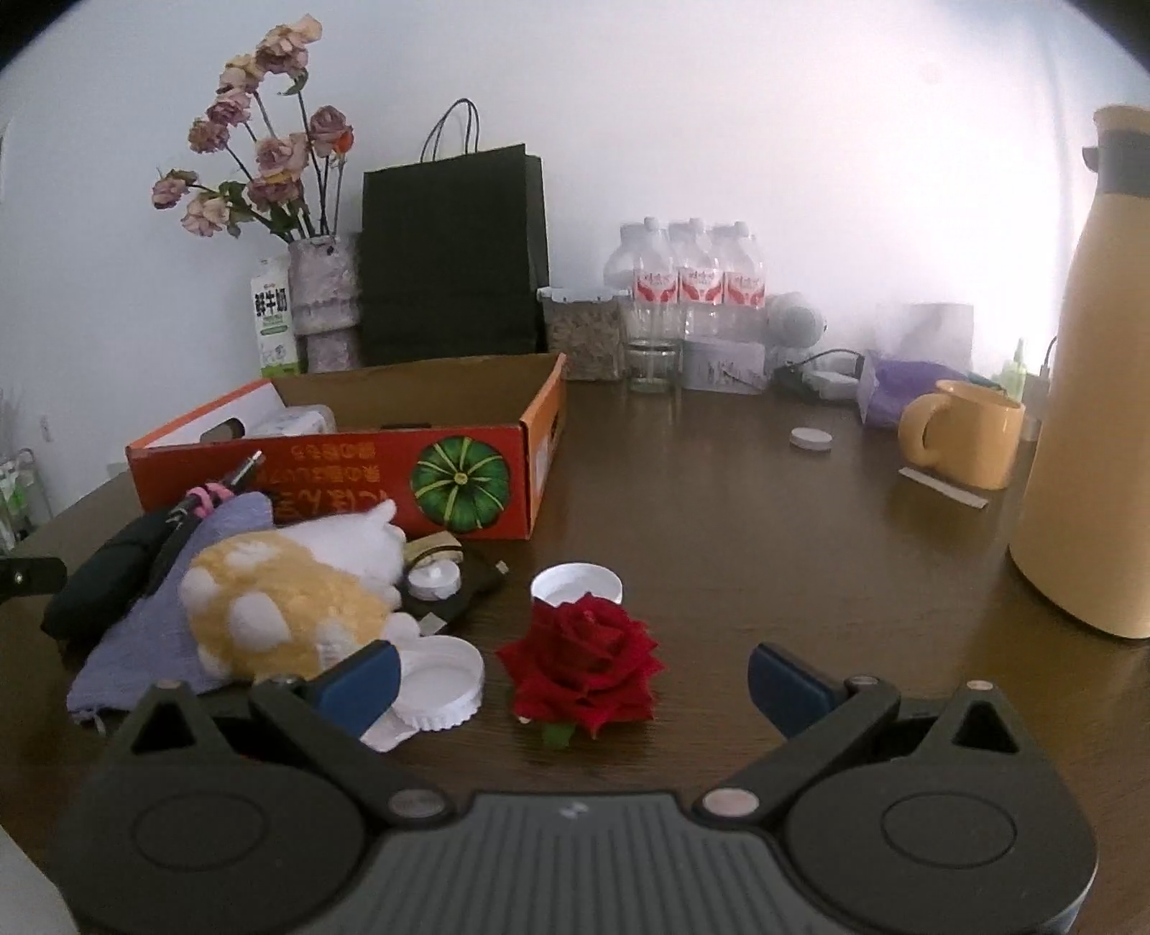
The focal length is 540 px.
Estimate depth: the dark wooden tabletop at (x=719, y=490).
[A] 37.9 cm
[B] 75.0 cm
[A] 37.9 cm
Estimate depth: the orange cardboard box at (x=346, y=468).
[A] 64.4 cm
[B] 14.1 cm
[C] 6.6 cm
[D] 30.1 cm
[D] 30.1 cm
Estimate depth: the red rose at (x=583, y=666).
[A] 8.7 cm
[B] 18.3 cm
[B] 18.3 cm
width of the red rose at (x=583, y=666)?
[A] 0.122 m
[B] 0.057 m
[B] 0.057 m
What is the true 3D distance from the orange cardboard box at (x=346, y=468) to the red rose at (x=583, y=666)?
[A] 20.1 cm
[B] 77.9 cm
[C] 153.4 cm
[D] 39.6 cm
[A] 20.1 cm
